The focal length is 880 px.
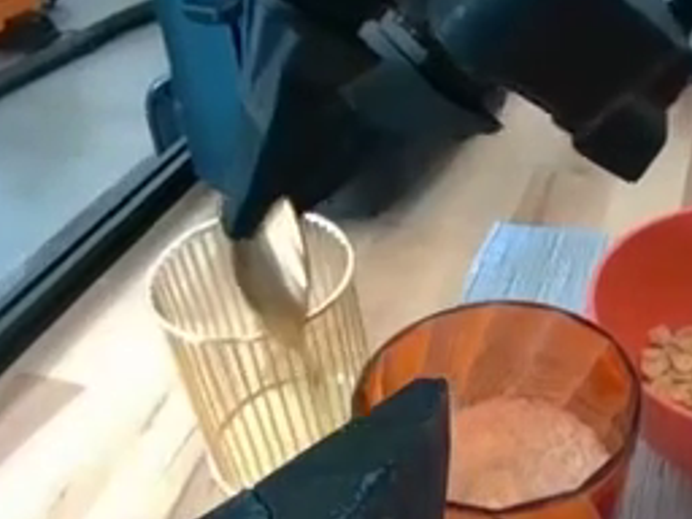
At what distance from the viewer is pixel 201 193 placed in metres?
0.605

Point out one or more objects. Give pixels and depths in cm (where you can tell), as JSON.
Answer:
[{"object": "gold spoon", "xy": [279, 258], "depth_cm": 27.4}, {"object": "clear ribbed glass", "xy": [255, 368]}]

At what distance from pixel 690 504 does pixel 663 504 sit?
0.45 inches

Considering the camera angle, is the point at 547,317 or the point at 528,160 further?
the point at 528,160

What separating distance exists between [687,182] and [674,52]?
1.263ft

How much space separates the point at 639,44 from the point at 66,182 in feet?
7.209

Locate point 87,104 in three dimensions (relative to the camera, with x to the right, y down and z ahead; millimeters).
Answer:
(-670, -419, 2575)

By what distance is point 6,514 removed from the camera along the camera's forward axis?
0.415 meters

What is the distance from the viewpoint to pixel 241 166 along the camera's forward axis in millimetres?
259

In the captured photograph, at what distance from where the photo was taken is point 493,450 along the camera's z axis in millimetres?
302

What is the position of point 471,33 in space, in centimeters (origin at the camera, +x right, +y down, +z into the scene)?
(2.6, -4.7, 18.0)

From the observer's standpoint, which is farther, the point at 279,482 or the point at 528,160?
the point at 528,160

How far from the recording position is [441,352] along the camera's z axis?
1.017ft

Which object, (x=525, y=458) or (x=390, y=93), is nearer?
(x=390, y=93)

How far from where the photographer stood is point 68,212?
7.082ft

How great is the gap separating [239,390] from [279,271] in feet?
0.166

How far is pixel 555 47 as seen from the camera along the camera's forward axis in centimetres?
18.0

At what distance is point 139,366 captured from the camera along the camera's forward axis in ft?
1.576
